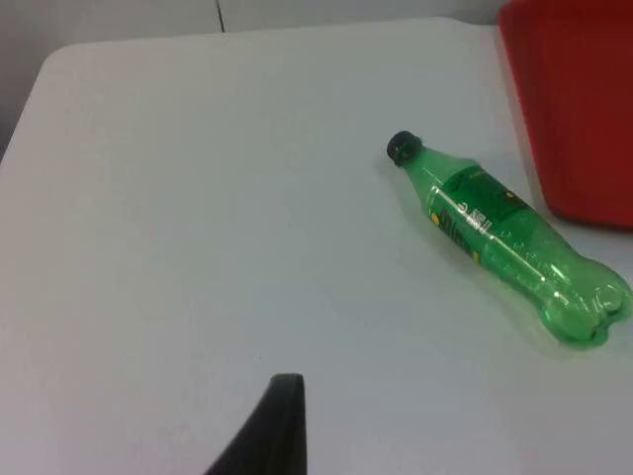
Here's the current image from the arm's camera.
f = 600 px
The green bottle — how wide is it in reality? (in millimeters) Just the number. -> 56
depth of the green bottle
(in millimeters) Just the number. -> 423
Determine the length of the green bottle. (in millimeters) Just the number. -> 238
